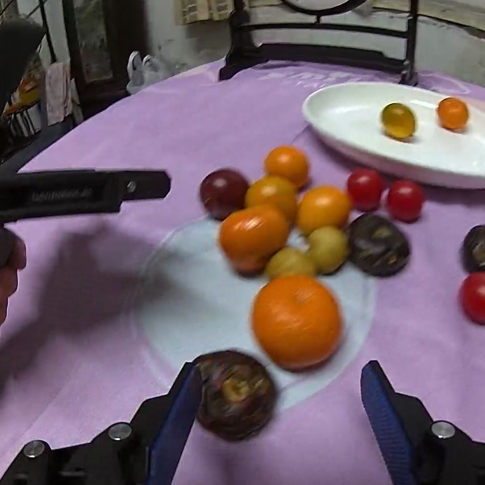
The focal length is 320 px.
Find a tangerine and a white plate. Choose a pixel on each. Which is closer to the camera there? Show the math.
Tangerine: at (294, 319), depth ≈ 14.0 cm
White plate: at (480, 156), depth ≈ 28.9 cm
Compare the depths: 14.0 < 28.9
Closer: tangerine
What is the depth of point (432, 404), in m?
0.14
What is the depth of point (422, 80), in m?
0.47
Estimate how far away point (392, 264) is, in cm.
18.7
